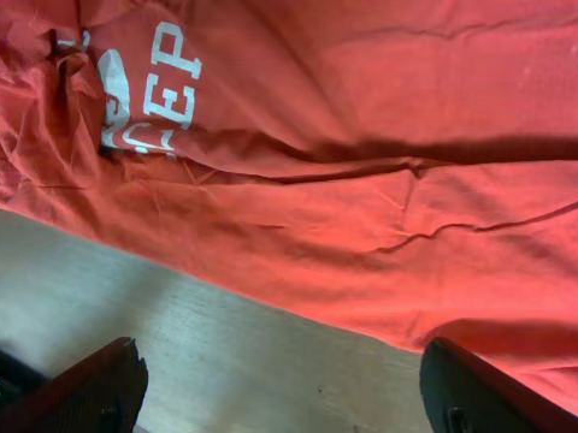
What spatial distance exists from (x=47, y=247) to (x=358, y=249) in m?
0.36

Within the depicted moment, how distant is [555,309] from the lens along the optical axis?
0.22 meters

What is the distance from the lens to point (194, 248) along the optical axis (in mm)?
311

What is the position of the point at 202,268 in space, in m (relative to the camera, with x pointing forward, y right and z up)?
(0.311, -0.069, -0.042)

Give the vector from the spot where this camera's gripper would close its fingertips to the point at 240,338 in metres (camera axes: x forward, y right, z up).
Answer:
(0.233, -0.039, -0.068)

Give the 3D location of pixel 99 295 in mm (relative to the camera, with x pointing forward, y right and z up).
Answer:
(404, -199, -83)

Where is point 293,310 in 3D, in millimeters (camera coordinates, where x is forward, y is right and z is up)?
(291, 3, -70)

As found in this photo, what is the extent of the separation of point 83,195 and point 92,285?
0.10 metres

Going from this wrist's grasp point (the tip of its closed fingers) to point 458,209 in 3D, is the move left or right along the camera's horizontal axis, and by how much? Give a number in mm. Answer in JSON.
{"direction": "right", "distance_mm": 101}

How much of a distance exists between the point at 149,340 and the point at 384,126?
0.30m

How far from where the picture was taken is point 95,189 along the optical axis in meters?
0.35

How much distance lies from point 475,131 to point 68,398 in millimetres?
224

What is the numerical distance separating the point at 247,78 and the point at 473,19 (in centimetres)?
14.5

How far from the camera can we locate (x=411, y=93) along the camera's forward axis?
0.23 meters

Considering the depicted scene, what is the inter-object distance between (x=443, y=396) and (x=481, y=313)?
0.569 ft

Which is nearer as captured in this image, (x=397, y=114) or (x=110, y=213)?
(x=397, y=114)

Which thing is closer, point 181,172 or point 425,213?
point 425,213

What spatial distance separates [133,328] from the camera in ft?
1.28

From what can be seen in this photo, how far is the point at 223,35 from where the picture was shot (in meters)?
0.28

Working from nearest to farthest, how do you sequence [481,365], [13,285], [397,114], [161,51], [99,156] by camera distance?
1. [481,365]
2. [397,114]
3. [161,51]
4. [99,156]
5. [13,285]

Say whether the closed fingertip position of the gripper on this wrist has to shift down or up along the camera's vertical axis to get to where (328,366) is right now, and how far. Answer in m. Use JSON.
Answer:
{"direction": "down", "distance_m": 0.078}

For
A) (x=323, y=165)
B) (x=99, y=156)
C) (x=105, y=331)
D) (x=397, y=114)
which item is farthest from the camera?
(x=105, y=331)

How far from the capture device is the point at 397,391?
0.892 feet

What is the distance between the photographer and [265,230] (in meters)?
0.28

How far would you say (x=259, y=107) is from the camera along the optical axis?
0.905ft

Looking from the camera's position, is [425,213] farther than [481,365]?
Yes

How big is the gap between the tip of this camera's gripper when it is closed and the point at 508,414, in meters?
0.05
